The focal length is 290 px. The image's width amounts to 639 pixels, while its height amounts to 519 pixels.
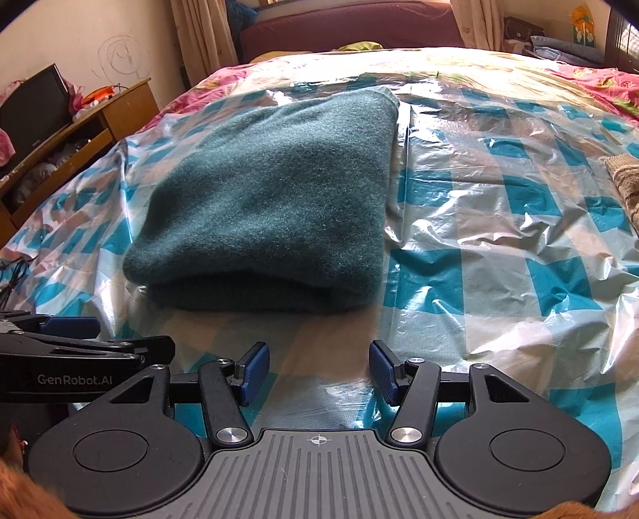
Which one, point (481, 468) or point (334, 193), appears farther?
point (334, 193)

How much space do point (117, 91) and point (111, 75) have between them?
1.522 ft

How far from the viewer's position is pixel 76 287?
257 mm

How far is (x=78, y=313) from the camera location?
21.1 centimetres

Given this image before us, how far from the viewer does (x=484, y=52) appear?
2.561ft

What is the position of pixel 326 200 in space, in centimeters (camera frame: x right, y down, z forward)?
(0.4, -4.8, 18.6)

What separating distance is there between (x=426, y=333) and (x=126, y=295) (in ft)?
0.82

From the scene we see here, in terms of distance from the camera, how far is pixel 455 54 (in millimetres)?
733

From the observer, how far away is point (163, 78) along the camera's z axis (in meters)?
1.71

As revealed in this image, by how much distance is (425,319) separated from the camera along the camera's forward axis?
6.94 inches

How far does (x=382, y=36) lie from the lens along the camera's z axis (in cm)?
146.8

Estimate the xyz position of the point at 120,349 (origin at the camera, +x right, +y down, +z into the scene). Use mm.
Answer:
(-101, 37, 122)

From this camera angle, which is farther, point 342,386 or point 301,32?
point 301,32

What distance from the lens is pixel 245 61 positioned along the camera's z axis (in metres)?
1.81

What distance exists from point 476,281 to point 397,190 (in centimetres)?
11.7

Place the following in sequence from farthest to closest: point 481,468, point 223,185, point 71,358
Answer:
point 223,185 > point 71,358 > point 481,468

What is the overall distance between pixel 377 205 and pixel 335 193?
3.0cm

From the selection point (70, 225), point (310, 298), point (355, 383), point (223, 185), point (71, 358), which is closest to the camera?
point (71, 358)

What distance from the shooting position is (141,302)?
9.28 inches

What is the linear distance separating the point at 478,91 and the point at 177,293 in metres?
0.60

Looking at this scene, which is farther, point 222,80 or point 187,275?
point 222,80

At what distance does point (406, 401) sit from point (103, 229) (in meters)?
0.43

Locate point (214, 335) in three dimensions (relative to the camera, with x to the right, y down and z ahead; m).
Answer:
(-0.075, 0.042, 0.199)
